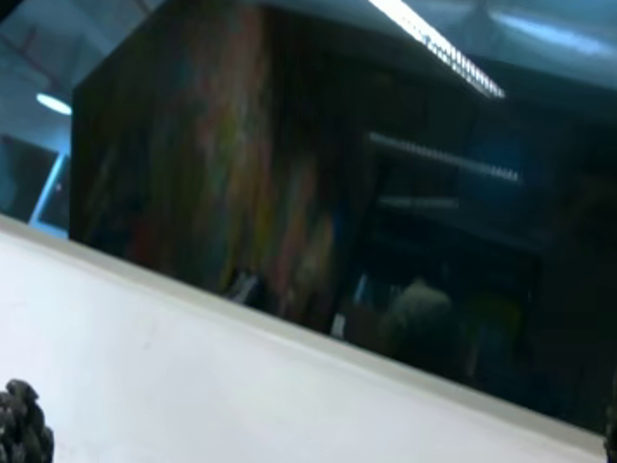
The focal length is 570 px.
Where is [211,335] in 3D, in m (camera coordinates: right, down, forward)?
(-0.119, 0.128, 0.698)

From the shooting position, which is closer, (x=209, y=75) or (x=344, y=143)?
(x=344, y=143)

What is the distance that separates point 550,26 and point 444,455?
53.5cm

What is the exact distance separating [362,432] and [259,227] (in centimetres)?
28.8

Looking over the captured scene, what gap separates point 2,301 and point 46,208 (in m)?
0.14

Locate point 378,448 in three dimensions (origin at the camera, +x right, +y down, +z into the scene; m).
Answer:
(0.079, 0.244, 0.633)

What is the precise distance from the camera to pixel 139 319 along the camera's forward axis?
0.72 m

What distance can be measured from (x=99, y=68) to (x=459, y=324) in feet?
2.08

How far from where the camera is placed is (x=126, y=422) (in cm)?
69.6

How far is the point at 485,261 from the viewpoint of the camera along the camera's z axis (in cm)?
69.1

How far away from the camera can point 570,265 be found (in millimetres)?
673

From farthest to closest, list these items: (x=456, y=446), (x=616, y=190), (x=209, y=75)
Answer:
1. (x=209, y=75)
2. (x=616, y=190)
3. (x=456, y=446)

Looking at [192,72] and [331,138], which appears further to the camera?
[192,72]

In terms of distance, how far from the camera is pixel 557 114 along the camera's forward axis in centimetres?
71.4

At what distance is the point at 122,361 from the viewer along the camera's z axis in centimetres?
71.3

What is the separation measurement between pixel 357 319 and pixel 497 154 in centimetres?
27.6

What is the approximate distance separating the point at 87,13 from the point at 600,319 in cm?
84.1

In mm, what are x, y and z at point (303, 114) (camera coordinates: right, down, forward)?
(-6, -161, 774)

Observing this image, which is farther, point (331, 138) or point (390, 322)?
point (331, 138)

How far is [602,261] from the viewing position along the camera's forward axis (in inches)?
26.31

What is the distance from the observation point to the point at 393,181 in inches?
28.83

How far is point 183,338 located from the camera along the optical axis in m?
0.70

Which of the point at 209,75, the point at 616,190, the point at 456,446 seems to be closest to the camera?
the point at 456,446
